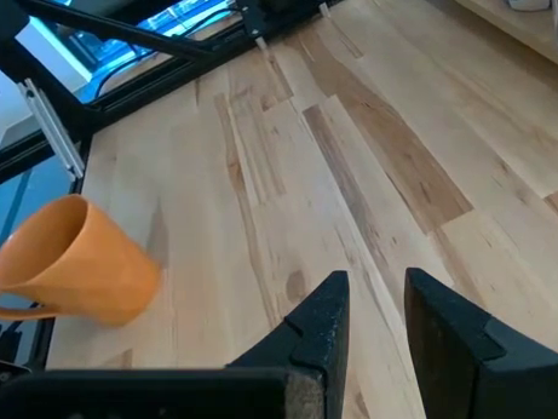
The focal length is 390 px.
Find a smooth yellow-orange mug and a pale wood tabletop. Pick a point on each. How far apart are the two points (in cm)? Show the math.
Smooth yellow-orange mug: at (72, 267), depth: about 29.0 cm
Pale wood tabletop: at (430, 230), depth: about 30.6 cm
Offset in the image plane: about 27.1 cm
Depth offset = 30.6 - 29.0 = 1.6 cm
Straight-line distance = sqrt(offset in the image plane^2 + depth offset^2) = sqrt(27.1^2 + 1.6^2) = 27.1 cm
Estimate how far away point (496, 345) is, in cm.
6.5
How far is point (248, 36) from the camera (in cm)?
59.7
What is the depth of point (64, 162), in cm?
55.8
